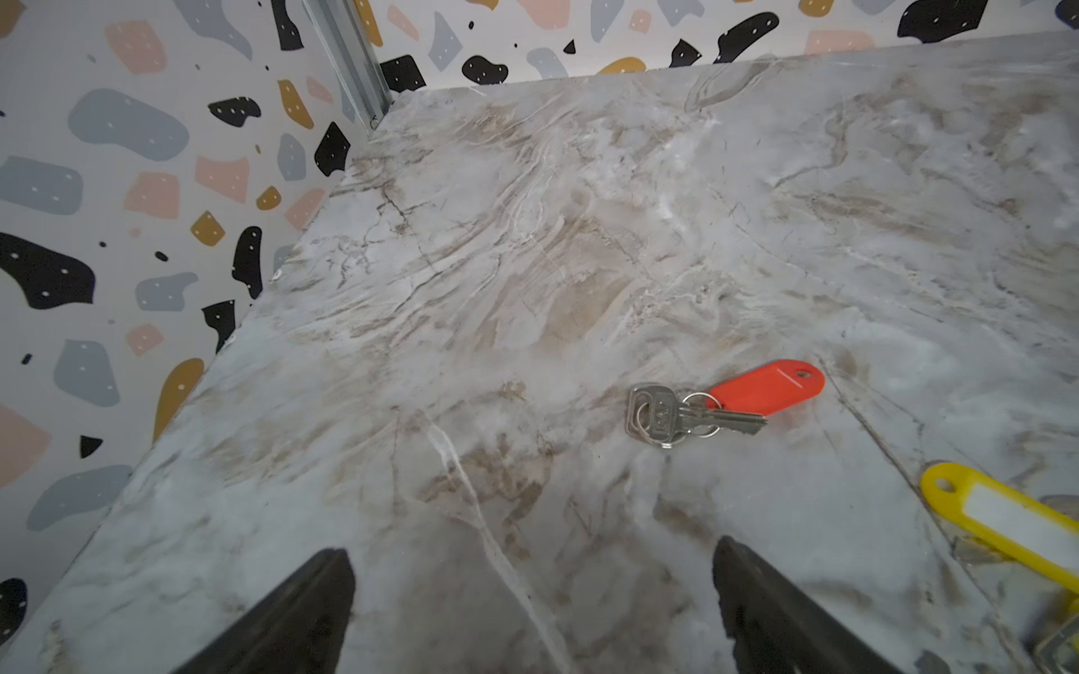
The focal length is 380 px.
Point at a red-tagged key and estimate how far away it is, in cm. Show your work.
Position in the image: (781, 385)
Edges: (723, 407), (818, 369)
Apparent size = sqrt((818 - 723)**2 + (407 - 369)**2) = 102 px
Real size ~ 4.5 cm
Distance = focal length * real size / apparent size = 380 * 4.5 / 102 = 16.8 cm
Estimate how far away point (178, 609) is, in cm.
15.4
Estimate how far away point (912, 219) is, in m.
0.21
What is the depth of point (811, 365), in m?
0.17
